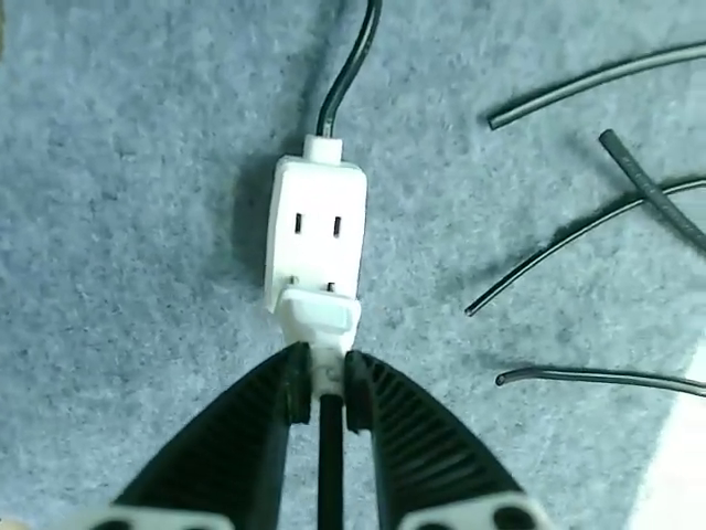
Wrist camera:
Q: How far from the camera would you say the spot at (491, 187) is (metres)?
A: 0.173 metres
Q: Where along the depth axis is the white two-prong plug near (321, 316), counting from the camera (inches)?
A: 5.3 inches
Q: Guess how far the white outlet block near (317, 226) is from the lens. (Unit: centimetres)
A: 15.0 centimetres
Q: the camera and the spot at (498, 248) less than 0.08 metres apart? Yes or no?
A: no
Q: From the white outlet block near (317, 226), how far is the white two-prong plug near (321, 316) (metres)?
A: 0.030 metres
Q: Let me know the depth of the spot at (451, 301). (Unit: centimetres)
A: 18.6 centimetres
